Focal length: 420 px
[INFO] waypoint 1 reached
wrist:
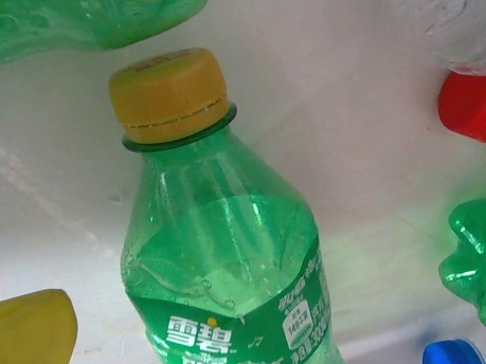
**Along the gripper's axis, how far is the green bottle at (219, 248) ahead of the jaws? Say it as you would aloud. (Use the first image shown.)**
two centimetres

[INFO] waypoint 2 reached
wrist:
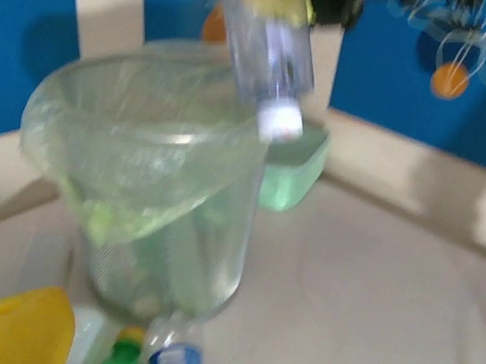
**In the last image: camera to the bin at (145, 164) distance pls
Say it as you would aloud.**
thirty-six centimetres

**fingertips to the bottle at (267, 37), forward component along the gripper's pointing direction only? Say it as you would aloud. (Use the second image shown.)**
twenty-three centimetres

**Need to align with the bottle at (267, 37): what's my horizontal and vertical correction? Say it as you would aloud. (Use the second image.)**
left one centimetre / up two centimetres

